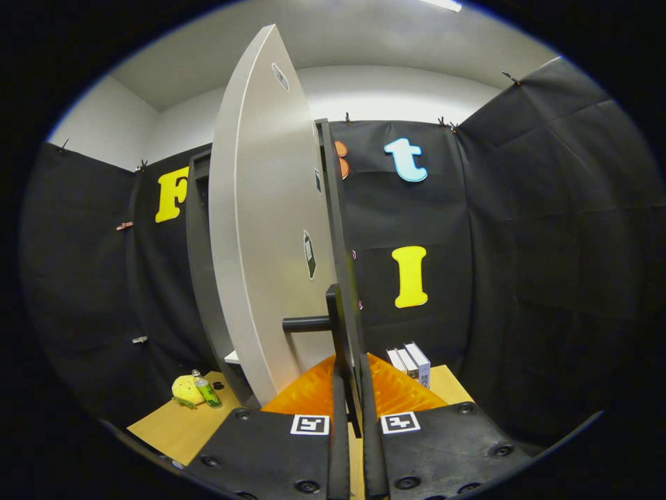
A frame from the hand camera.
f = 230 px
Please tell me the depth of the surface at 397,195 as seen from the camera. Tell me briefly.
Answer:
About 94.4 cm.
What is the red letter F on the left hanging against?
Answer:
The letter F is yellow, not red, and it hangs against a black cloth.
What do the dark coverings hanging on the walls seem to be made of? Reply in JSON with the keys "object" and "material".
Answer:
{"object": "dark wall coverings", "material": "fabric"}
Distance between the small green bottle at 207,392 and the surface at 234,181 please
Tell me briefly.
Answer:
My estimate is 88.3 cm.
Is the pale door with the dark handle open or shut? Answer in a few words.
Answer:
It is open.
